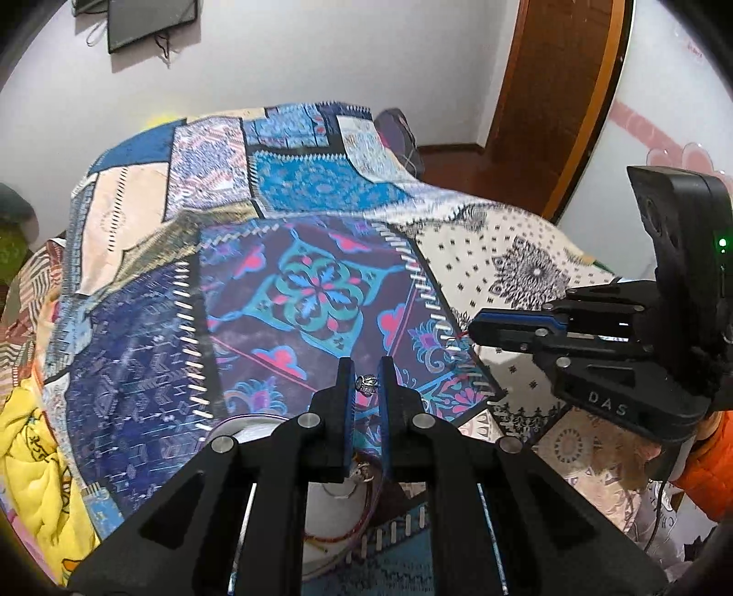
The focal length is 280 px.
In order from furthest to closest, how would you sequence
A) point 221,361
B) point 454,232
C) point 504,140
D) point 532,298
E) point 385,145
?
point 504,140
point 385,145
point 454,232
point 532,298
point 221,361

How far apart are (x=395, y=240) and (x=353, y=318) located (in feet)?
0.325

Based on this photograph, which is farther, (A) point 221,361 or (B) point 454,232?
(B) point 454,232

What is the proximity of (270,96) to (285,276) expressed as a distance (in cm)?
128.9

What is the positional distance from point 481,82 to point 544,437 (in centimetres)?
214.7

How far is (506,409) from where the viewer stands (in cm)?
19.5

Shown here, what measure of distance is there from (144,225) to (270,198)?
0.232 meters

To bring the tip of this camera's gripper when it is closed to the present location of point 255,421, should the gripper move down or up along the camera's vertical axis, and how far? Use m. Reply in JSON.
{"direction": "down", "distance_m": 0.036}

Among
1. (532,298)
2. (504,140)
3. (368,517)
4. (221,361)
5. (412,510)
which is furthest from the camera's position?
(504,140)

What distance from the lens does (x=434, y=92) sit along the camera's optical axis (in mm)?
1397

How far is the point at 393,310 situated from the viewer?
0.230 meters

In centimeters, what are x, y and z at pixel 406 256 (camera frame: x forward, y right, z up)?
(26.1, 3.6, 3.6)

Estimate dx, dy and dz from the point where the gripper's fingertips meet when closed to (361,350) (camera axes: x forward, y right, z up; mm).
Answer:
(79, -5, -6)

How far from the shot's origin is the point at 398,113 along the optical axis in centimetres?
132.3

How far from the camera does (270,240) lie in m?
0.246

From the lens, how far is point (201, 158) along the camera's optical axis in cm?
45.3

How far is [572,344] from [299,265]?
0.205 m

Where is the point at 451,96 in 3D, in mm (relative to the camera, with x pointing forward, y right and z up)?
(1460, 547, 1313)

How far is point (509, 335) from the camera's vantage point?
0.466 feet

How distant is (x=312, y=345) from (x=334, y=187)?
377 mm

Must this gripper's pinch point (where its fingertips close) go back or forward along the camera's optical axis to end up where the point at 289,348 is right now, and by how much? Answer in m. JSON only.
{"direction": "forward", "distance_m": 0.068}

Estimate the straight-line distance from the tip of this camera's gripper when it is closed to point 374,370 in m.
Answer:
0.078

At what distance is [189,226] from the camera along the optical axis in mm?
277

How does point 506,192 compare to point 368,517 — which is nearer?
point 368,517

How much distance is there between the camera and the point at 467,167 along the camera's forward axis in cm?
175.6

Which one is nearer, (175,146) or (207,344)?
(207,344)

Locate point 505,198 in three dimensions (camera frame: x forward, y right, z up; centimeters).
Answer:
(168.8, 93.8, 66.1)
